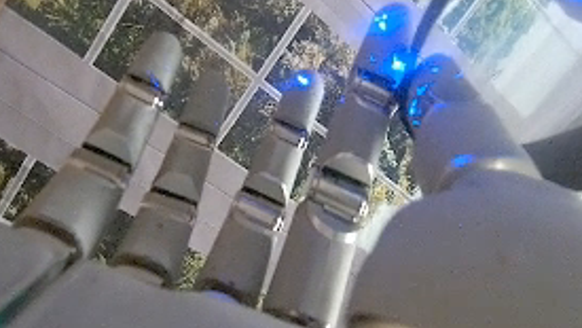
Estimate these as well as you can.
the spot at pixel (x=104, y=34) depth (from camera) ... 62 centimeters
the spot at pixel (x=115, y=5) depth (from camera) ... 61 centimeters
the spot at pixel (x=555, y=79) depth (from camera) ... 76 centimeters
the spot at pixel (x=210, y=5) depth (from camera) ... 63 centimeters
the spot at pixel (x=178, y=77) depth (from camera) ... 65 centimeters
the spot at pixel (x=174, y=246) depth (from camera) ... 12 centimeters
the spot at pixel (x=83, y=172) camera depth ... 12 centimeters
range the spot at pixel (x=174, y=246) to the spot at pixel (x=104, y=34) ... 57 centimeters
